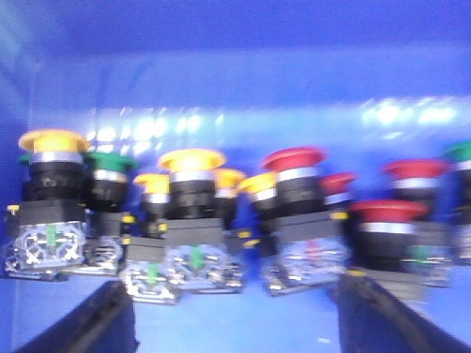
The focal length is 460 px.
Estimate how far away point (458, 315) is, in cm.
29.2
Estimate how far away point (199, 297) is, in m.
0.30
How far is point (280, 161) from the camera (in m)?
0.26
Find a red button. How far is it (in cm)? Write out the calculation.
Position in the image: (302, 156)
Edges: (263, 163), (325, 152)
Size in pixels = √((325 - 263)² + (163 - 152)²) = 63 px
Physical size ≈ 3.6 cm
Depth = focal length · physical size / size in pixels = 460 · 3.6 / 63 = 26.3 cm
